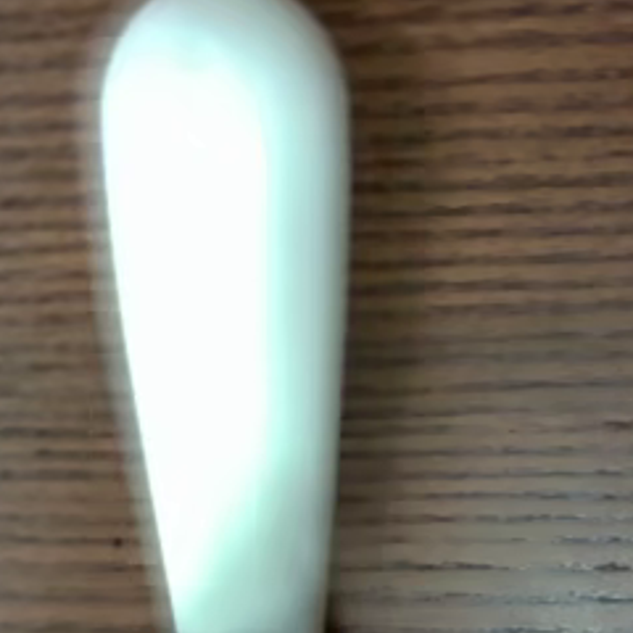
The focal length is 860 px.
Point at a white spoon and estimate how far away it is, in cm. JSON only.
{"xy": [222, 80], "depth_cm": 7.1}
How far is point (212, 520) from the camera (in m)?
0.085
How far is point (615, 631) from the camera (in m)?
0.094
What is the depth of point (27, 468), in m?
0.089
